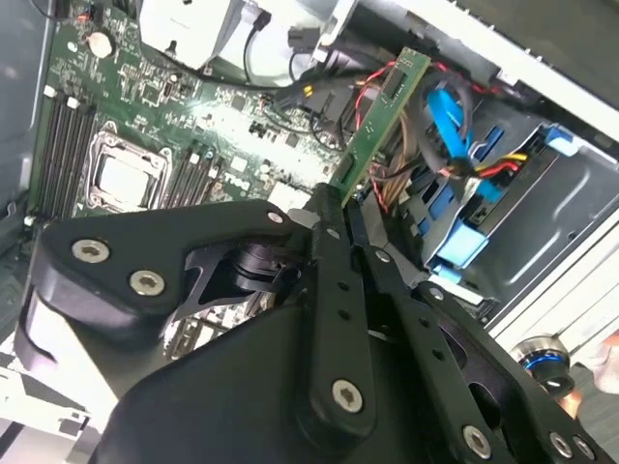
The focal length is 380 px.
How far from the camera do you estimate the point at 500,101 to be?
0.25 meters

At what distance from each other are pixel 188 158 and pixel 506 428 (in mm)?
346

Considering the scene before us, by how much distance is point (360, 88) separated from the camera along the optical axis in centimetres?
26.2

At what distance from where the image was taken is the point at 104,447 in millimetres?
50

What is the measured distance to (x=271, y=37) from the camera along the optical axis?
32.5cm

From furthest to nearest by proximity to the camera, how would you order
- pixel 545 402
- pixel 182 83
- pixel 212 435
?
1. pixel 182 83
2. pixel 545 402
3. pixel 212 435

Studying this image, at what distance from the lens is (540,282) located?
0.25 m

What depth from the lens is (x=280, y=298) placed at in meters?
0.11

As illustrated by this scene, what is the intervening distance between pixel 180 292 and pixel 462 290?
0.24 metres

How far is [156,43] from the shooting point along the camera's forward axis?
247mm

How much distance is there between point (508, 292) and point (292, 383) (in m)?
0.25

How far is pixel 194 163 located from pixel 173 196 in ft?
0.18

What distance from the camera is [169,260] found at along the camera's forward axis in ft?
0.26

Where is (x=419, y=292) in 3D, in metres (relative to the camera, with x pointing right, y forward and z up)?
(0.034, 0.118, -0.019)

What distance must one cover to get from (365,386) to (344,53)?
0.23 metres

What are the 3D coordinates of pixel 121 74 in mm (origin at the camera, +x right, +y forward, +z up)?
(-166, 337, 138)

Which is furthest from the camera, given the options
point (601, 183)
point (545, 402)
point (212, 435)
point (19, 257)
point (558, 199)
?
point (19, 257)

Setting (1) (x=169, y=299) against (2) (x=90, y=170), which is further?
(2) (x=90, y=170)

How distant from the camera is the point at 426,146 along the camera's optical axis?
0.20 meters

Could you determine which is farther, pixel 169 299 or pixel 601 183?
pixel 601 183

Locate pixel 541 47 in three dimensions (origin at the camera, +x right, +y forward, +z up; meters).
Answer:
(0.111, 0.181, 0.087)

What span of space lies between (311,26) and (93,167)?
0.867 feet
